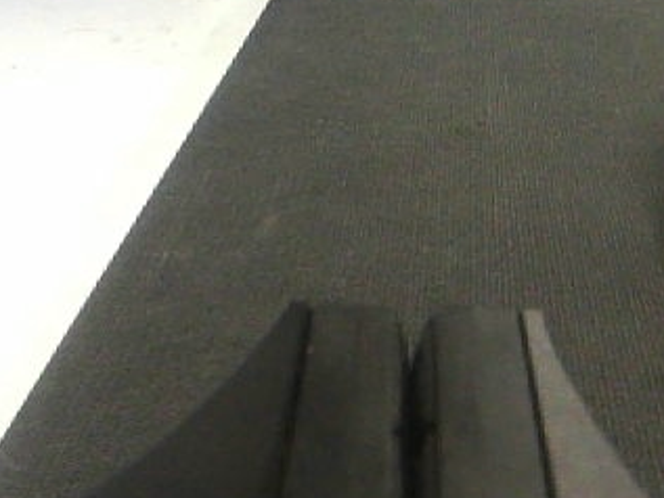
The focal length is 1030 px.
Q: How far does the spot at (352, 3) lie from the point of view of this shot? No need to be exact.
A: Roughly 0.72 m
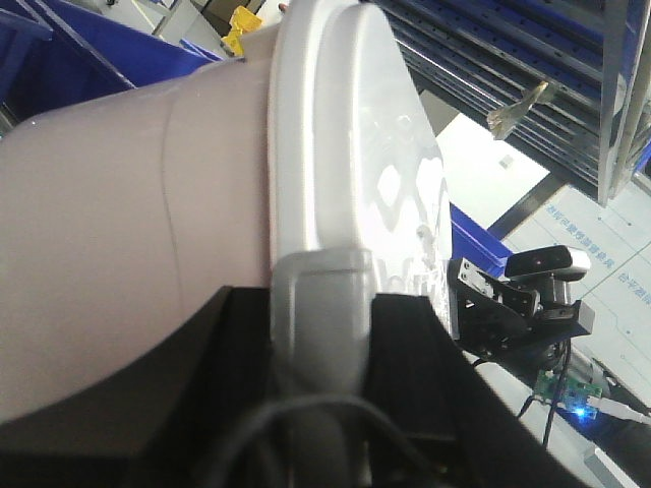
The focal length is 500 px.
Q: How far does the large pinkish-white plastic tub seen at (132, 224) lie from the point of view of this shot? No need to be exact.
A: Roughly 0.14 m
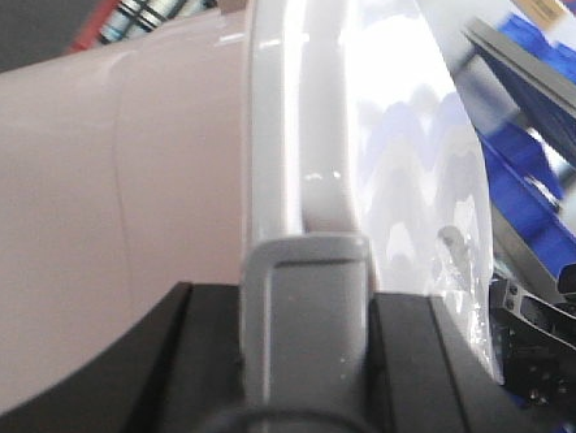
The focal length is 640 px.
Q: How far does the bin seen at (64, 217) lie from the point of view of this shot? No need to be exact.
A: Roughly 0.16 m
